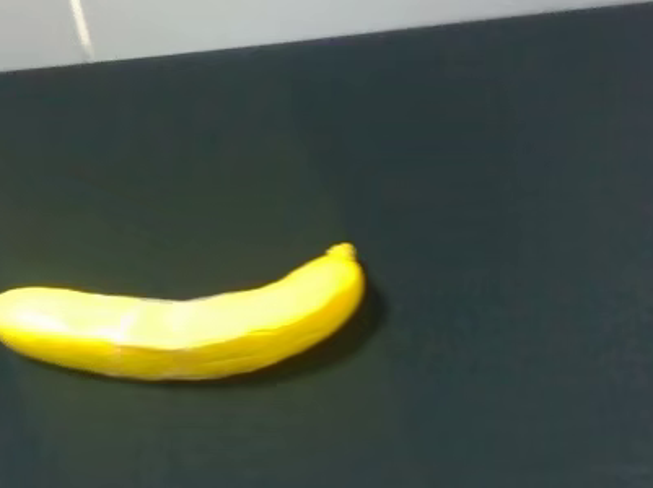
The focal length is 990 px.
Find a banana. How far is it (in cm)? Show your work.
Location: (214, 337)
Edge pixels: (9, 348), (360, 300)
Apparent size = √((360 − 9)² + (348 − 300)²) = 354 px
Actual size ≈ 17.0 cm
Distance from the camera = focal length × actual size / apparent size = 990 × 17.0 / 354 = 47.5 cm
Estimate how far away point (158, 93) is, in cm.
63.4
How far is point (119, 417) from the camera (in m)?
0.462
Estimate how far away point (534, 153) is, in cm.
58.1
